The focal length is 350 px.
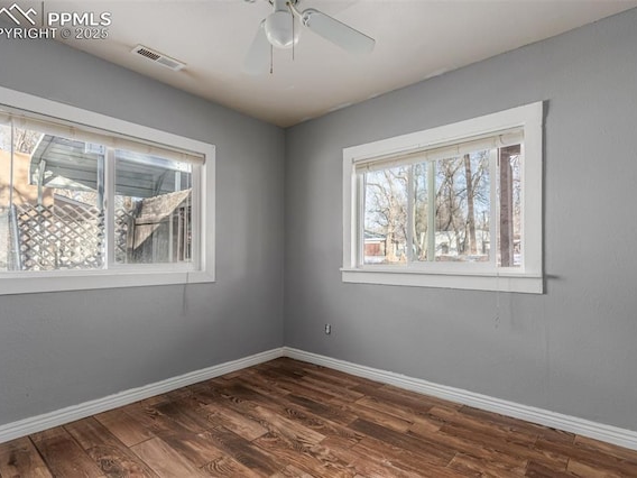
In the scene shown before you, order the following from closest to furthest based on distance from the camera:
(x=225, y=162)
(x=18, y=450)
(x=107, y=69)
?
1. (x=18, y=450)
2. (x=107, y=69)
3. (x=225, y=162)

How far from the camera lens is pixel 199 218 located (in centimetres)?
328

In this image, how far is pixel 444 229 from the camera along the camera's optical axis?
2839mm

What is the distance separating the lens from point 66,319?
2.42 metres

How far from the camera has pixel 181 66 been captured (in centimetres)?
269

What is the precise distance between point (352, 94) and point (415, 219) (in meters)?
1.24

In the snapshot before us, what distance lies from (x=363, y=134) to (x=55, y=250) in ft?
8.45

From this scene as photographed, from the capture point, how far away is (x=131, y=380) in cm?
273

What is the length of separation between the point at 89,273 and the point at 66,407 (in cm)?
89

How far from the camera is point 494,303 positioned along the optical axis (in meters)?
2.47

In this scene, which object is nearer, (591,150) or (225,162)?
(591,150)

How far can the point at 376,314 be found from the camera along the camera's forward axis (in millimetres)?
3141

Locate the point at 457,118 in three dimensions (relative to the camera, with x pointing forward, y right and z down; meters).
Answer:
(2.67, 1.06, -0.92)

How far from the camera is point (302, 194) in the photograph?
12.4 ft

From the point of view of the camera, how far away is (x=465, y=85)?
264cm

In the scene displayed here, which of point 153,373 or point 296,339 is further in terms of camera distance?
point 296,339

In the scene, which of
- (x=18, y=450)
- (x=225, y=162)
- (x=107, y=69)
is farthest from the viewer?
(x=225, y=162)

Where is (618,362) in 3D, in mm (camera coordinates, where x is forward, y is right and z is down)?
(2013, 1754, 724)

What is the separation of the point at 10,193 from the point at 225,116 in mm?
1776

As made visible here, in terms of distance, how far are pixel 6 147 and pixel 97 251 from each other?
84 cm

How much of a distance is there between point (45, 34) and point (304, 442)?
9.91 ft

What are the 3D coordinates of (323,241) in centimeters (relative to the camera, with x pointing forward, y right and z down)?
(359, 5, 3)

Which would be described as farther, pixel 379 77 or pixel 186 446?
pixel 379 77
